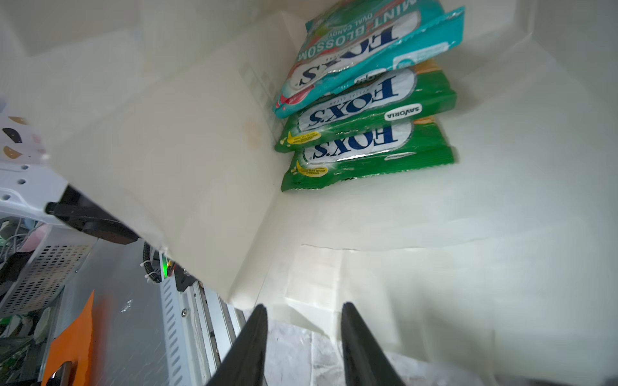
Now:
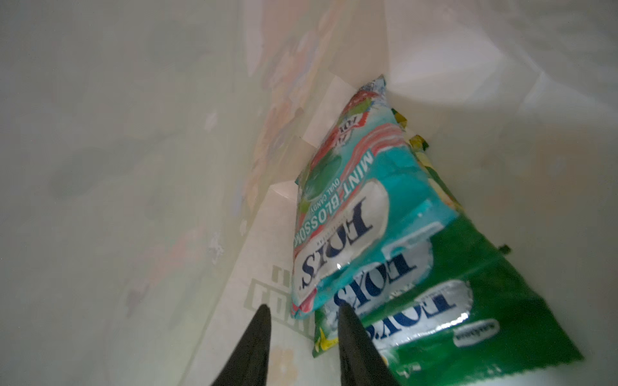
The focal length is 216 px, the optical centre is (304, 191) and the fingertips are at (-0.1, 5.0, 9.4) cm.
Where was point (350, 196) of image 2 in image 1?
[379, 26]
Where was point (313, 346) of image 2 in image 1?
[277, 142]
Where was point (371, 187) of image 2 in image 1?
[410, 16]
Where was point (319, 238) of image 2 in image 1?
[330, 56]
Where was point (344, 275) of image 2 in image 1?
[345, 73]
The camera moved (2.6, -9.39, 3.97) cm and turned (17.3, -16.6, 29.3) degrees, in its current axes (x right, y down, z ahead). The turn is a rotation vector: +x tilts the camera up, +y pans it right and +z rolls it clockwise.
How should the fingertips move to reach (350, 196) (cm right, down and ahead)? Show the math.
In image 1: (379, 26)
Lens distortion: small
Without the rotation = (379, 26) rotated by (-17.3, 16.6, -29.3) degrees = (362, 74)
Shift in y = 74 - 196 = -122 px
Pixels from centre = 74 - 191 = -117 px
Depth = (focal length * move down - pixels from centre * move ahead) / shift = (216 * (-9.39) - (-117) * 3.97) / (-122) = (-2028.24 - (-464.49)) / (-122) = -1563.75 / (-122) = 12.8 cm
Right of the camera = (x - centre x) * depth / focal length = (350 - 304) * 12.8 / 216 = 2.7 cm
Down from the camera = (y - centre y) * depth / focal length = (196 - 191) * 12.8 / 216 = 0.3 cm
Offset = (right, down, depth) - fingertips = (2.7, 0.3, 12.8) - (-0.1, 5.0, 9.4) = (2.8, -4.7, 3.4) cm
Would the fingertips close on that exact spot? no
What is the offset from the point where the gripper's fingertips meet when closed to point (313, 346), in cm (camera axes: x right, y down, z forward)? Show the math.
In image 1: (277, 142)
Lens distortion: small, but non-square pixels can throw off triangulation
Estimated depth ~ 16.4 cm
Right of the camera ~ 0.7 cm
Down from the camera ~ 11.0 cm
Offset = (right, down, depth) - fingertips = (0.7, 11.0, 16.4) - (-0.1, 5.0, 9.4) = (0.8, 6.0, 7.0) cm
Would the fingertips close on that exact spot? no
